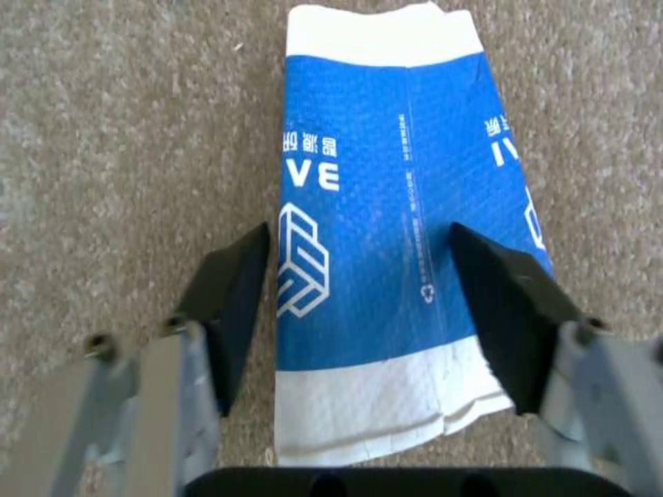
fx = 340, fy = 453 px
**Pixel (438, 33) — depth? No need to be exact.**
15 cm.

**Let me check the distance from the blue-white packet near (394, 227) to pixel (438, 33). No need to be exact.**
7 cm.

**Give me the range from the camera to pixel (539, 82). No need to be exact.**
16 cm.

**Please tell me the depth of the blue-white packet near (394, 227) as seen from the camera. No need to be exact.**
13 cm.

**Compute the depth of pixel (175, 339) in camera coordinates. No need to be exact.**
7 cm.

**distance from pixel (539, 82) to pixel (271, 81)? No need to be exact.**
13 cm.

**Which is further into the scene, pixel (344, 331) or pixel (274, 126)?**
Pixel (274, 126).

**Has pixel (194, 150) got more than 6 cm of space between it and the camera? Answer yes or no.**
Yes.

